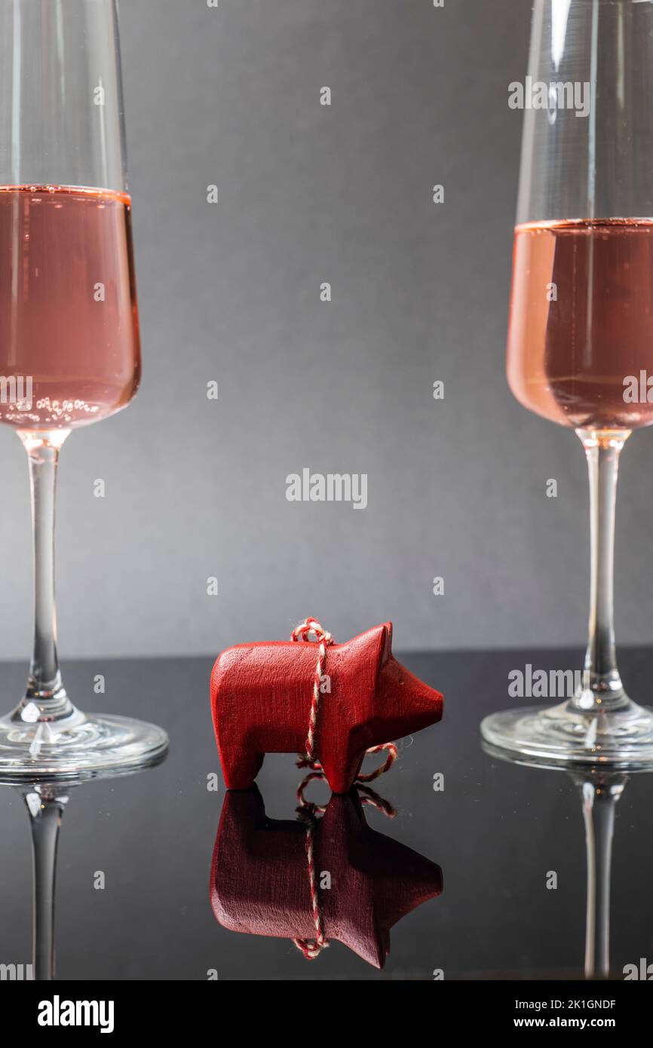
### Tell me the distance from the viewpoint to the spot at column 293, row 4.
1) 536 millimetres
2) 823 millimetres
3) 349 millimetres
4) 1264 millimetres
2

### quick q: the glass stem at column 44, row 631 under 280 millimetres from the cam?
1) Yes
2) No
2

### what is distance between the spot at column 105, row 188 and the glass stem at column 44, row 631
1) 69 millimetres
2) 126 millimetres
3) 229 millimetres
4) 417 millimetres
2

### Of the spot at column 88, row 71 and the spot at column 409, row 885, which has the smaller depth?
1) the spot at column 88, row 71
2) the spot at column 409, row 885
2

